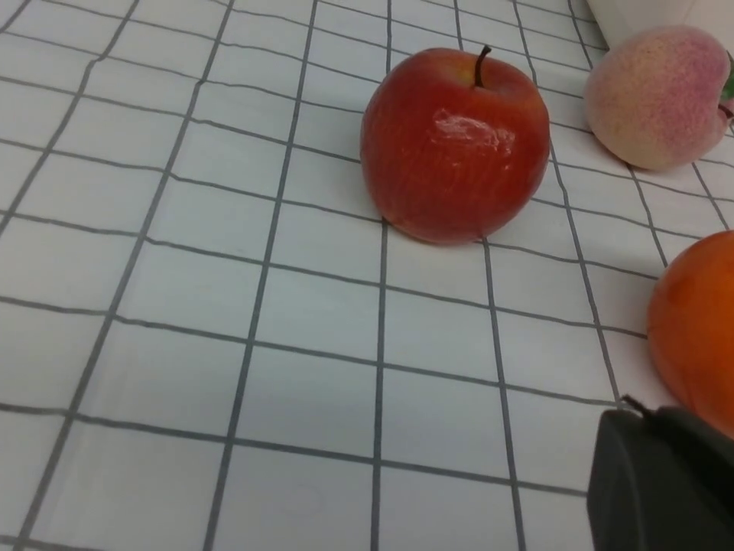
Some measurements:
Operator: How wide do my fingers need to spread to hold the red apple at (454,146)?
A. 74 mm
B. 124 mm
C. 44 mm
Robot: A
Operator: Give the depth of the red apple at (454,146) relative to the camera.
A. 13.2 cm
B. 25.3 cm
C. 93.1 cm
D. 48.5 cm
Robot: B
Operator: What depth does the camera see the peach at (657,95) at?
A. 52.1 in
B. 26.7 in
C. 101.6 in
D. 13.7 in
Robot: D
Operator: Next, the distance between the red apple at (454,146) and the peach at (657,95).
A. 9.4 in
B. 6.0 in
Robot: B
